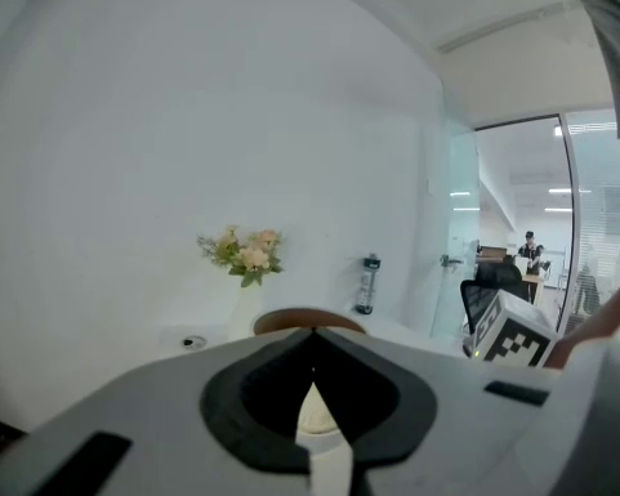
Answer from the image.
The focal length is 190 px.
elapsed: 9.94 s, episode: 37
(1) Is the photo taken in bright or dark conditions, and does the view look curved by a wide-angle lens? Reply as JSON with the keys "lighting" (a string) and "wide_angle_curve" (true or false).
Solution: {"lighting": "bright", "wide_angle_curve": true}
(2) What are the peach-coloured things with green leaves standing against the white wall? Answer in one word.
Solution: Flowers
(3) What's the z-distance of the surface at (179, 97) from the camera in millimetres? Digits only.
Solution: 406
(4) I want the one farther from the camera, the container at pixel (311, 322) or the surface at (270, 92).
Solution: surface at (270, 92)
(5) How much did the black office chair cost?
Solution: Can't tell from the photo.
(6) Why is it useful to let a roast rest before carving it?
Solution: Resting helps the meat hold on to its juices when it is cut.
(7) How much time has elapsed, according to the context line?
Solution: The elapsed time is 9.94 s.
